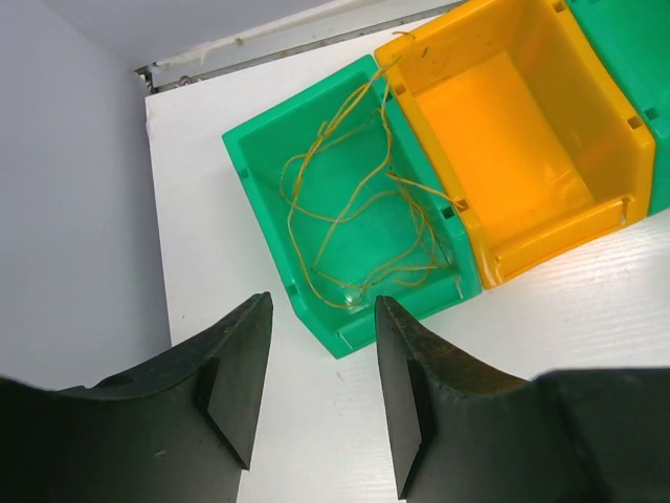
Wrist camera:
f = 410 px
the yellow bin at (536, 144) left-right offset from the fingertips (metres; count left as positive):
-0.16
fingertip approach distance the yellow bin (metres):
0.19
